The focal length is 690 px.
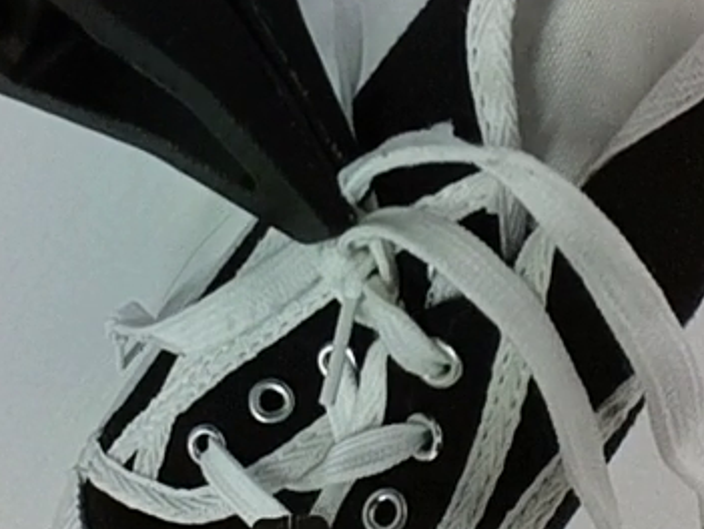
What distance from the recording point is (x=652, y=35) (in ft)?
0.42

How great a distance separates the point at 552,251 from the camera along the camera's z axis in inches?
3.88

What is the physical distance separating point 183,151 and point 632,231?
0.242ft

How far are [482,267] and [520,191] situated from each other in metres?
0.01

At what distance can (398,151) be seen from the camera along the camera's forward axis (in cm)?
9.9

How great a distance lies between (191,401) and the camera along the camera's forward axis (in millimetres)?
129

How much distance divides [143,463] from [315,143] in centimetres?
7.3

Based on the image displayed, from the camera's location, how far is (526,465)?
0.10 meters

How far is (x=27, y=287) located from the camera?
200 mm

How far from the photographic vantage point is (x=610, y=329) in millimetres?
96

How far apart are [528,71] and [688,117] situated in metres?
0.05

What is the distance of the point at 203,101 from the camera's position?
0.09 m

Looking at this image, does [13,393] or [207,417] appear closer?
[207,417]

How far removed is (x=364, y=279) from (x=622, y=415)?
4.7cm

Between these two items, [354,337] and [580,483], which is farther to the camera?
[354,337]

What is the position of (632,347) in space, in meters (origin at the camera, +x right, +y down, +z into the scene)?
(0.038, 0.012, 0.088)

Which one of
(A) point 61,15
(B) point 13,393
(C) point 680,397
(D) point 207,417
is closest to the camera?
(C) point 680,397

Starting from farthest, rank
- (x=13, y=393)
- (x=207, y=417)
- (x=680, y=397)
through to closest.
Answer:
(x=13, y=393) > (x=207, y=417) > (x=680, y=397)

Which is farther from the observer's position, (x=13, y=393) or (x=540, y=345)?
(x=13, y=393)

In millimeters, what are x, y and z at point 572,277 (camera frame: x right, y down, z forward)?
(32, 2, 98)

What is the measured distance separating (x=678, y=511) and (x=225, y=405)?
104mm

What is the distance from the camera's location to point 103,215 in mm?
197

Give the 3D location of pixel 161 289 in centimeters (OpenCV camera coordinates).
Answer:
(-5.3, 0.7, 18.6)
